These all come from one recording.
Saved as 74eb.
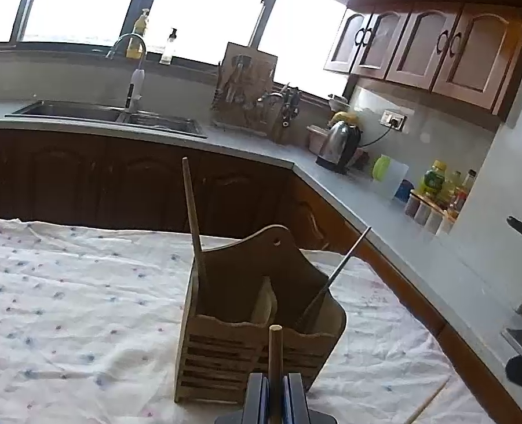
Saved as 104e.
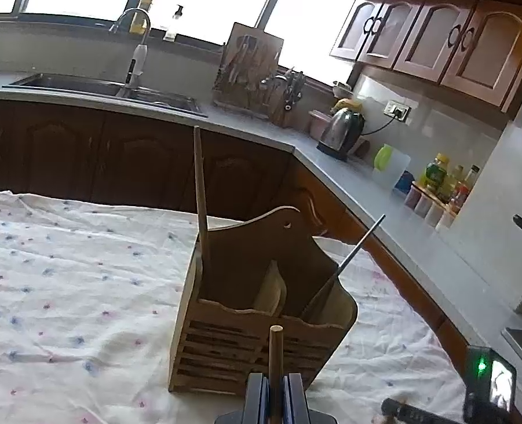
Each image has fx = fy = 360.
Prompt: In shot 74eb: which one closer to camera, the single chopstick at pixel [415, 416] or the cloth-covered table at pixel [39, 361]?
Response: The cloth-covered table

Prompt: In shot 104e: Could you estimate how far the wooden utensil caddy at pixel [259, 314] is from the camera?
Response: 27.9 centimeters

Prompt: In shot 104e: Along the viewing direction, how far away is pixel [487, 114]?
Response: 106.5 centimeters

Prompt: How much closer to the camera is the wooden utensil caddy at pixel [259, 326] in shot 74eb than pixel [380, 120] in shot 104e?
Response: 150.2 centimeters

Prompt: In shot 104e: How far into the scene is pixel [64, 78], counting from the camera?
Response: 141.2 centimeters

